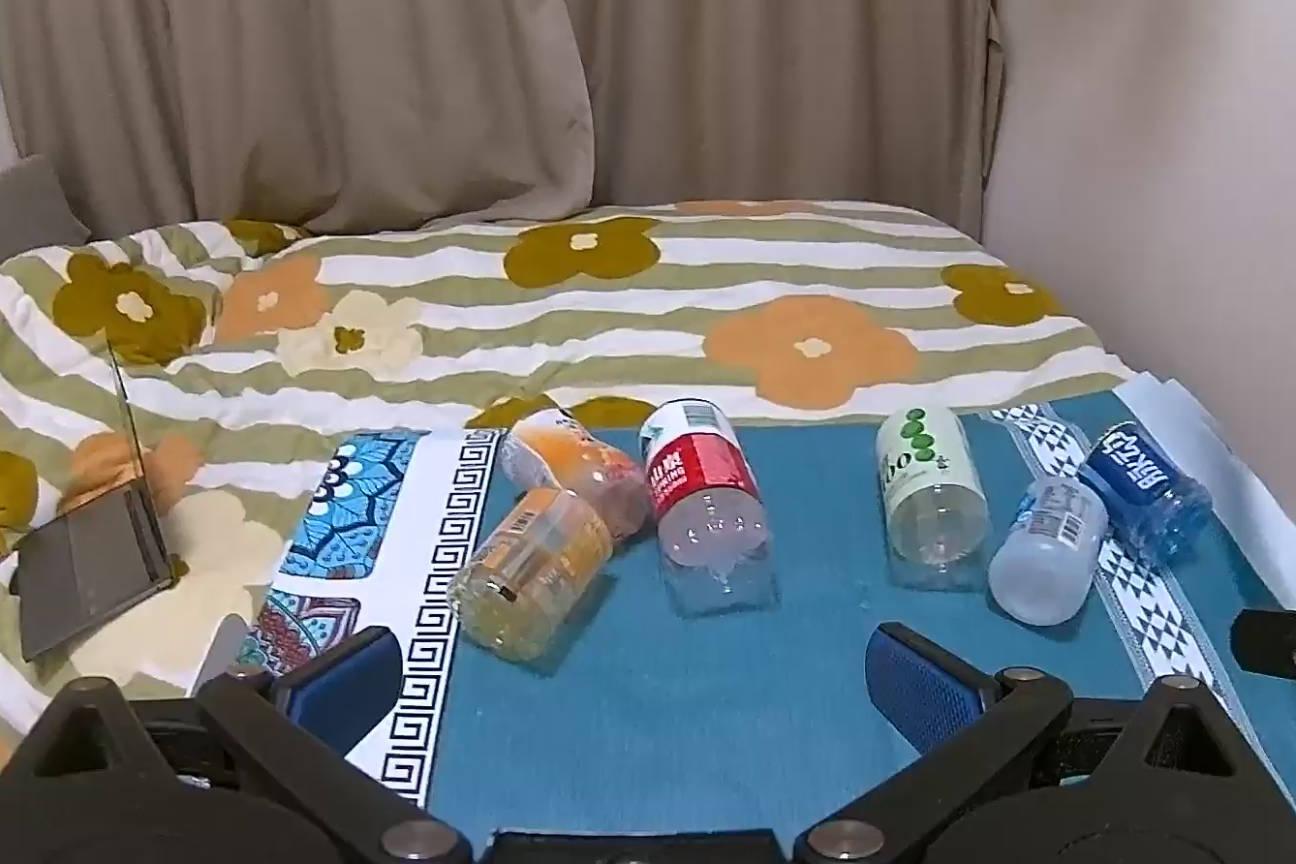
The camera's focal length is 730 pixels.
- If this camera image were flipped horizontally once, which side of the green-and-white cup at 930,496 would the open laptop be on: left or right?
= right
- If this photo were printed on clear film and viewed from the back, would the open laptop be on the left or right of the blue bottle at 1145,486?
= right
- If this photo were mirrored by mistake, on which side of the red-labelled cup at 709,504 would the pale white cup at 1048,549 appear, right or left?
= left
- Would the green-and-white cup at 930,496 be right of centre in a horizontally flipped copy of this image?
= no
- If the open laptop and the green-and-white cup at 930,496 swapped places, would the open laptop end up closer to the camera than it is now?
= yes
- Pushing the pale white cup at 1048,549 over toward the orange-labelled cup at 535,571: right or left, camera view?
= left
